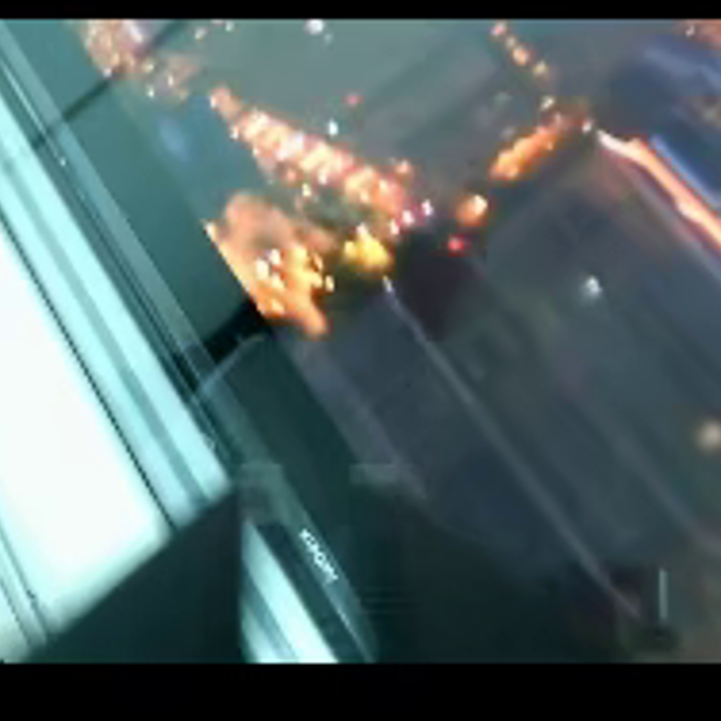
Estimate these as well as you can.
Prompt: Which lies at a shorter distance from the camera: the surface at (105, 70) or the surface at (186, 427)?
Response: The surface at (186, 427).

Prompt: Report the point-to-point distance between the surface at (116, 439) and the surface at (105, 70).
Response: 240mm.

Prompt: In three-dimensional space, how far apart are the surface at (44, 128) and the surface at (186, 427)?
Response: 230mm.

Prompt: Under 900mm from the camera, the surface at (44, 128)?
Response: Yep.

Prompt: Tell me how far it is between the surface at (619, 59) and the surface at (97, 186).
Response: 304mm.

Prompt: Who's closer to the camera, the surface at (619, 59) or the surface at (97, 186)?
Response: The surface at (619, 59).

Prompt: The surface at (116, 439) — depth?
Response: 482mm.

